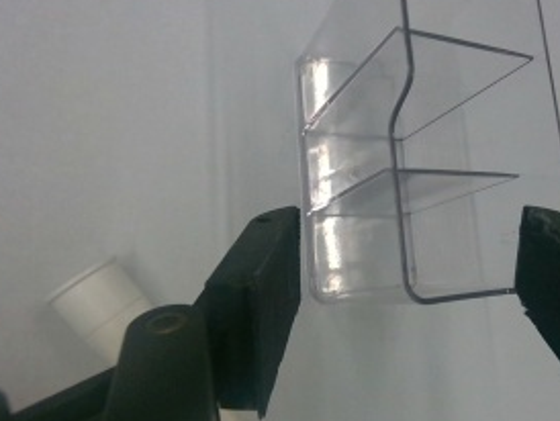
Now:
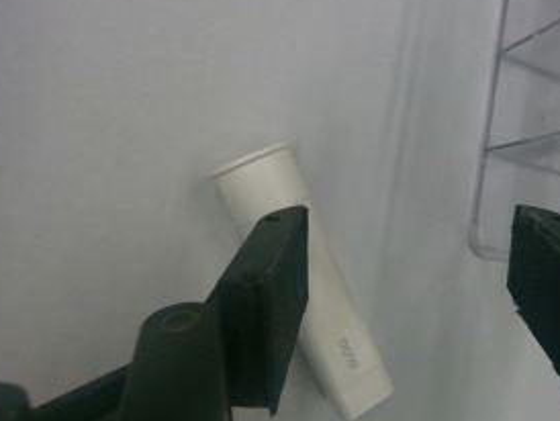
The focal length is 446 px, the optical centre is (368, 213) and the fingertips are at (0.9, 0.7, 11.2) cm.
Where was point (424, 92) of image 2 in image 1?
[241, 179]
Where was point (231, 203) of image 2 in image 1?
[71, 319]
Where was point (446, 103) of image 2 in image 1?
[264, 183]
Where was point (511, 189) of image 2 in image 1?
[339, 239]
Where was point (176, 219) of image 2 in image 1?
[26, 345]
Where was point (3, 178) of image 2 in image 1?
out of view
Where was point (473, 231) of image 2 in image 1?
[312, 284]
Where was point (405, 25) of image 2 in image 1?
[213, 128]
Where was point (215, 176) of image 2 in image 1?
[51, 301]
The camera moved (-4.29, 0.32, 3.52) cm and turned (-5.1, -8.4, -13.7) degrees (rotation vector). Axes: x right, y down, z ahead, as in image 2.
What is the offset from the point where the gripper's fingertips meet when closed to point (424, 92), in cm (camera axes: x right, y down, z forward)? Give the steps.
Match in image 1: (241, 179)
Lens distortion: small
Corrected for the turn = (241, 179) rotated by (5.1, 8.4, 13.7) degrees = (324, 119)
Parallax in x = 324 - 424 = -100 px
Pixels from centre = 324 - 368 = -44 px
Depth = (focal length × move right - pixels from centre × move ahead) / parallax = (446 × (-4.29) - (-44) × 3.52) / (-100) = (-1913.34 - (-154.88)) / (-100) = -1758.46 / (-100) = 17.6 cm
Right of the camera = (x - centre x) × depth / focal length = (424 - 368) × 17.6 / 446 = 2.2 cm
Down from the camera = (y - centre y) × depth / focal length = (92 - 213) × 17.6 / 446 = -4.8 cm
Offset = (right, down, depth) - fingertips = (2.2, -4.8, 17.6) - (0.9, 0.7, 11.2) = (1.3, -5.5, 6.4) cm
If I closed now, would that point be between the fingertips? no
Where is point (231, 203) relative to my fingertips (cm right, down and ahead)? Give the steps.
Match in image 1: (71, 319)
Lens distortion: small
Corrected for the turn = (71, 319) rotated by (5.1, 8.4, 13.7) degrees = (149, 212)
Parallax in x = 149 - 231 = -82 px
Pixels from centre = 149 - 368 = -219 px
Depth = (focal length × move right - pixels from centre × move ahead) / parallax = (446 × (-4.29) - (-219) × 3.52) / (-82) = (-1913.34 - (-770.88)) / (-82) = -1142.46 / (-82) = 13.9 cm
Right of the camera = (x - centre x) × depth / focal length = (231 - 368) × 13.9 / 446 = -4.3 cm
Down from the camera = (y - centre y) × depth / focal length = (203 - 213) × 13.9 / 446 = -0.3 cm
Offset = (right, down, depth) - fingertips = (-4.3, -0.3, 13.9) - (0.9, 0.7, 11.2) = (-5.2, -1.0, 2.7) cm
If I closed now, would that point be between the fingertips? no
